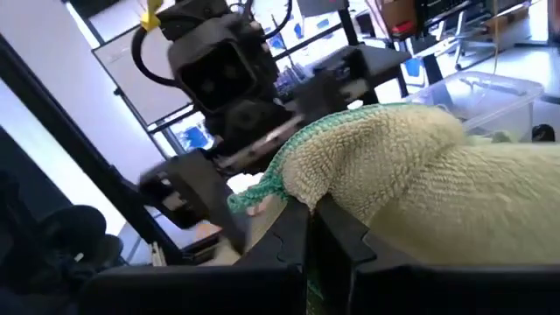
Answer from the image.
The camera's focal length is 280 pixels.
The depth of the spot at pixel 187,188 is 19.1 centimeters.
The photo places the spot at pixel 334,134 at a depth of 10.8 centimeters.
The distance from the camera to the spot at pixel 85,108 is 318.8 centimeters.
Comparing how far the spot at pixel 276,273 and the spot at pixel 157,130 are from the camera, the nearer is the spot at pixel 276,273.
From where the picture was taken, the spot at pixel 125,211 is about 59.5 centimeters away.
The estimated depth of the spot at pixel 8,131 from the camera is 200.2 centimeters.
